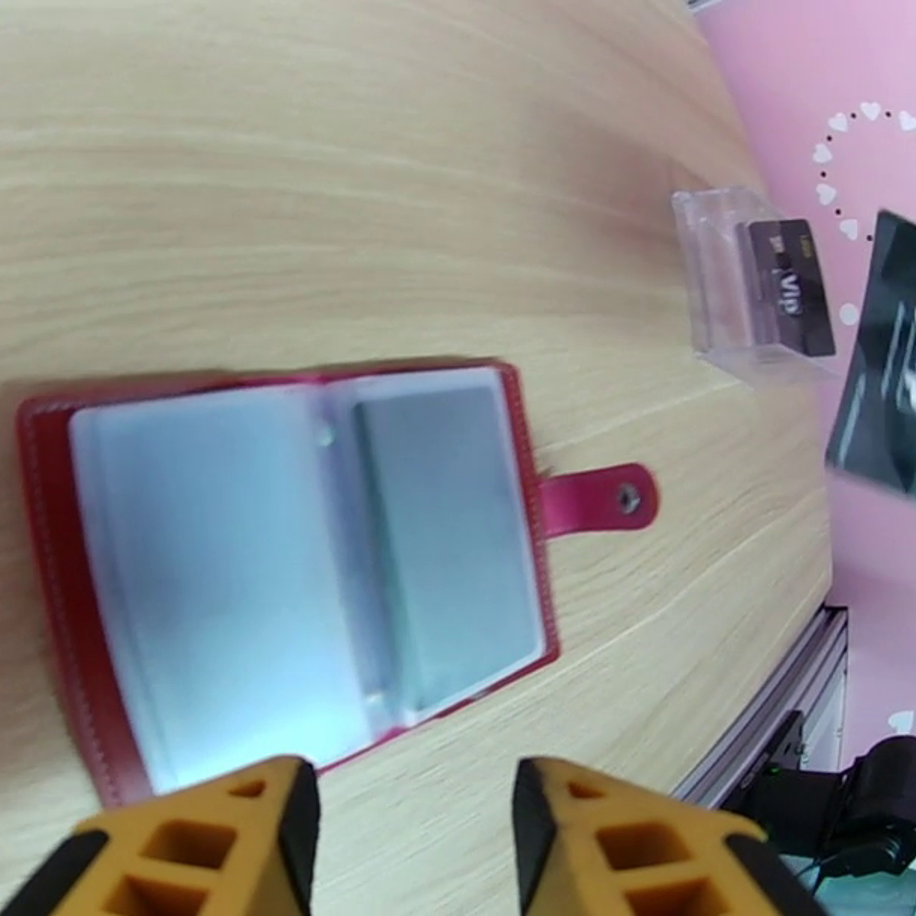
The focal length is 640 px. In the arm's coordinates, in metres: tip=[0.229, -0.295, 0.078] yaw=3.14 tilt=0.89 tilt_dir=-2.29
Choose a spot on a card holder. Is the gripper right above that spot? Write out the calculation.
Card holder: pixel (300, 561)
Going straight down, the gripper lands at: (245, 707)
Offset right in the image ≈ 0.015 m
Offset up in the image ≈ 0.035 m
Image right, in the arm's axes = (cos(yaw), sin(yaw)) = (cos(3.14), sin(3.14)) = (-1.000, 0.002)
Image up, in the arm's axes = (-sin(yaw), cos(yaw)) = (-0.002, -1.000)
Move = offset right · image right + offset up · image up = 0.015 · (-1.000, 0.002) + 0.035 · (-0.002, -1.000) = (-0.015, -0.035) m
Goal = tip + move = (0.229, -0.295) + (-0.015, -0.035) = (0.214, -0.330) m
Length of the move = √((-0.015)² + (-0.035)²) = 0.038 m
Lined up (within 0.02 m)? 0.038 ≥ 0.02, so no
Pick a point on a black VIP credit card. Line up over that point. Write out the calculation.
Black VIP credit card: pixel (782, 265)
Going straight down, the gripper lands at: (245, 707)
Offset right in the image ≈ 0.303 m
Offset up in the image ≈ 0.205 m
Image right, in the arm's axes = (cos(yaw), sin(yaw)) = (cos(3.14), sin(3.14)) = (-1.000, 0.002)
Image up, in the arm's axes = (-sin(yaw), cos(yaw)) = (-0.002, -1.000)
Move = offset right · image right + offset up · image up = 0.303 · (-1.000, 0.002) + 0.205 · (-0.002, -1.000) = (-0.303, -0.204) m
Goal = tip + move = (0.229, -0.295) + (-0.303, -0.204) = (-0.074, -0.499) m
Length of the move = √((-0.303)² + (-0.204)²) = 0.365 m
Lined up to begin with (within 0.02 m)? 0.365 ≥ 0.02, so no
